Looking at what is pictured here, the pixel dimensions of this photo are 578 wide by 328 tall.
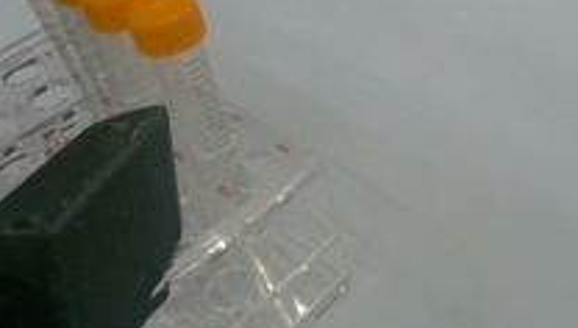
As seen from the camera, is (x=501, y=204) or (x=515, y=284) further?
(x=501, y=204)

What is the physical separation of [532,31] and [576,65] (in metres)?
0.04

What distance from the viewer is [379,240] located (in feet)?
0.83

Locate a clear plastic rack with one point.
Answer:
(254, 284)

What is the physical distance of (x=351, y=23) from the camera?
1.195 feet

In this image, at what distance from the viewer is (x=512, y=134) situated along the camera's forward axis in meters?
0.28

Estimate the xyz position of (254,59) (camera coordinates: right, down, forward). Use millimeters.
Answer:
(-19, -61, 356)

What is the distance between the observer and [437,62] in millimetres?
326

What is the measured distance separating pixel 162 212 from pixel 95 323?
0.02 meters

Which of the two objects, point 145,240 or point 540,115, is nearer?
point 145,240

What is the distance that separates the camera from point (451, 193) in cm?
26.2

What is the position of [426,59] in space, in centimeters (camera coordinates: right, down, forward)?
(7.7, -5.8, 32.9)

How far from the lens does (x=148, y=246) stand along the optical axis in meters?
0.09

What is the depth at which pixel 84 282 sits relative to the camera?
0.07 meters

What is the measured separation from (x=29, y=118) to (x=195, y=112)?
0.08 m

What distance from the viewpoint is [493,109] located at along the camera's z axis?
293 millimetres

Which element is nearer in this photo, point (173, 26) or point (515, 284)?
point (173, 26)

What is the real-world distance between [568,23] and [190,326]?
0.26 m
